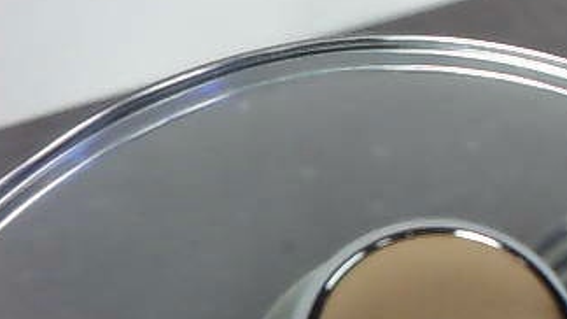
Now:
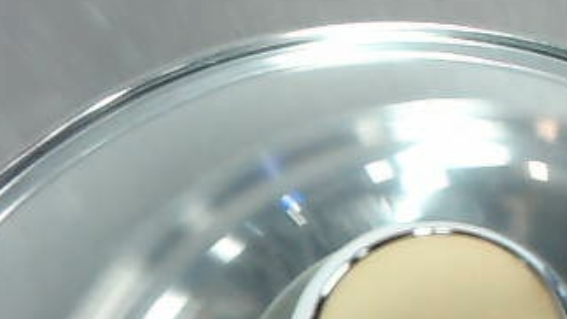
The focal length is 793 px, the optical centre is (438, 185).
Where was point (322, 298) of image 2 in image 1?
moved
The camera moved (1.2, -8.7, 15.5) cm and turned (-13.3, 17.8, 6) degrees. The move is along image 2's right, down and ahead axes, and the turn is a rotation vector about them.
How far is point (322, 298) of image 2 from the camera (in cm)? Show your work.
Same point in image 1: it moved, so can't triangulate
Depth by eye ≈ 11.0 cm
